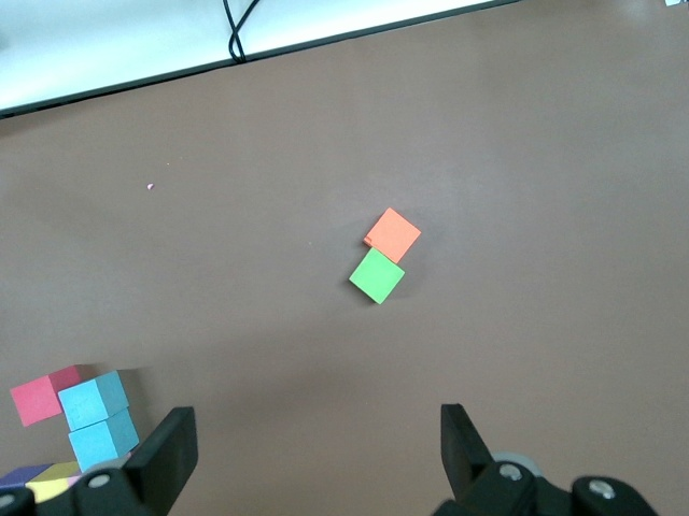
What distance separates point (x=665, y=427) from the camera? (Unit: inches)
25.6
Tell me how far into the scene point (x=268, y=306) sits, measured from the camera. (Unit: inches)
26.0
Could you estimate how far point (x=443, y=167) is from the camera? (Unit: inches)
25.9
how far away is point (x=649, y=323) from the camera in this shot
(Unit: inches)
25.7
Give me the range from the camera to point (x=134, y=239). (Unit: inches)
26.2
Need depth of point (x=504, y=441) from the camera. (Unit: inches)
25.7
